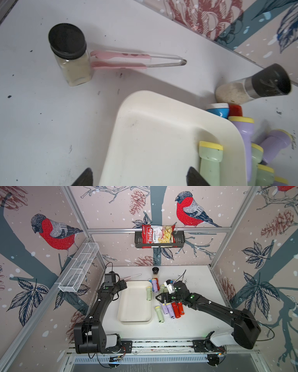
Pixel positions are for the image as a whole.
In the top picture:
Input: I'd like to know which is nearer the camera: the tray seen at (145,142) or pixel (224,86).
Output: the tray seen at (145,142)
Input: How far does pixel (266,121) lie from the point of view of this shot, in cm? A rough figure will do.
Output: around 43 cm
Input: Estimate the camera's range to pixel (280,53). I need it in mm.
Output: around 495 mm
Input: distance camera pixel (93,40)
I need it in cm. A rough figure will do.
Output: around 28 cm
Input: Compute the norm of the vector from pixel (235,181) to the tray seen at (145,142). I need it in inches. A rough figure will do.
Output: around 7 in
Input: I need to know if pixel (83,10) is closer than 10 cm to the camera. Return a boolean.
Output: false
